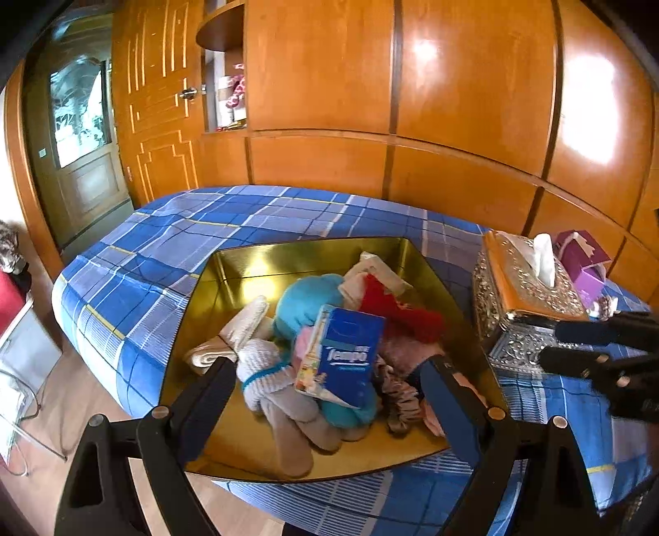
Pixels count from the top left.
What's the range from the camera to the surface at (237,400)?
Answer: 21.7 cm, roughly.
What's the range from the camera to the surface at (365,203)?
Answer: 54.9 cm, roughly.
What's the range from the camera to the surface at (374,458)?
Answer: 17.6 cm, roughly.
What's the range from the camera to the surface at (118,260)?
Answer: 40.0 cm, roughly.
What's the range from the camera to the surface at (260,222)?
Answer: 49.1 cm, roughly.
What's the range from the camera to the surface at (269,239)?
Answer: 43.7 cm, roughly.
